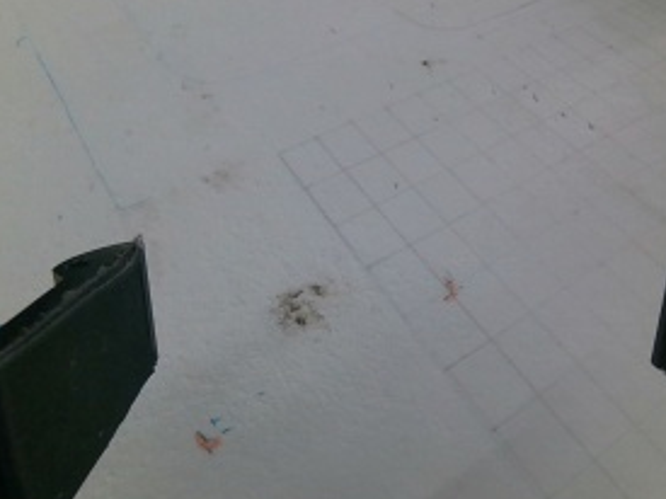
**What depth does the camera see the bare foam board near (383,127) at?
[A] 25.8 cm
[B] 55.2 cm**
A

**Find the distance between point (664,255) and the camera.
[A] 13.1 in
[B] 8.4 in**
B

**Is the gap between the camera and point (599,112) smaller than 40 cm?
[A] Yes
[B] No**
A

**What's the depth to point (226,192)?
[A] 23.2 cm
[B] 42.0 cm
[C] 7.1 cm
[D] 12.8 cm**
A

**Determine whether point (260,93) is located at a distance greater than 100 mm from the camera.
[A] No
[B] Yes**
B

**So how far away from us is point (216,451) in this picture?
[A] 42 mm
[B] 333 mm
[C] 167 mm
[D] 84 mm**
C

